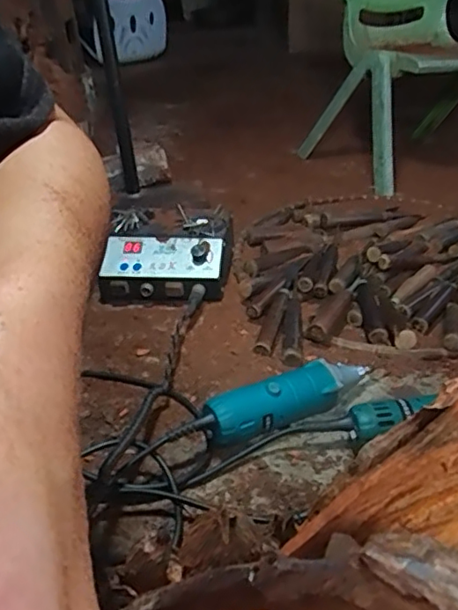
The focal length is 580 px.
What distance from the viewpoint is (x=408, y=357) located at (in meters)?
0.699

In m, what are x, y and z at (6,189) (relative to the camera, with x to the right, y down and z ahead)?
(-0.095, -0.049, 0.253)

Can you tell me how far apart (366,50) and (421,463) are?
3.944 feet

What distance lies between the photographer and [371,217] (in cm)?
105.3

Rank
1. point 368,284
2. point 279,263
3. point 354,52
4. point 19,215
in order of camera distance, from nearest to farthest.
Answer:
point 19,215
point 368,284
point 279,263
point 354,52

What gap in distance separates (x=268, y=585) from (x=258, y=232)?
905mm

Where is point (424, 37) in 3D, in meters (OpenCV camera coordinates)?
(0.462, -0.629, 1.346)

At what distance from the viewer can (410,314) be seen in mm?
768

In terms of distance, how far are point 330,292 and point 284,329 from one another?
0.389ft

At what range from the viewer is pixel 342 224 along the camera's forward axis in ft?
3.391

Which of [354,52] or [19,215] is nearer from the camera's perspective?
[19,215]

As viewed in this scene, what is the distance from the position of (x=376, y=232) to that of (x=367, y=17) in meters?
0.675

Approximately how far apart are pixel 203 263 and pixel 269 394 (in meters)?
0.299

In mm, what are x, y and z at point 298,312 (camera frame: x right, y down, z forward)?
(94, 11, 771)

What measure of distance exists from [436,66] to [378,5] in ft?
1.296

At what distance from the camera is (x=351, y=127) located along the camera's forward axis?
1.685 m

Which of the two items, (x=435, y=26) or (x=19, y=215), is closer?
(x=19, y=215)

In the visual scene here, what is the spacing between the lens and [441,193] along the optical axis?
1.500 metres

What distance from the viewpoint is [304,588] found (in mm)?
105

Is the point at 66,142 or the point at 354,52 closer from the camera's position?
the point at 66,142

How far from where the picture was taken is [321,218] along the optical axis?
3.361ft

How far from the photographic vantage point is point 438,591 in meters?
0.087

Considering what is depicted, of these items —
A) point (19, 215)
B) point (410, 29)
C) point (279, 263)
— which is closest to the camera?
point (19, 215)
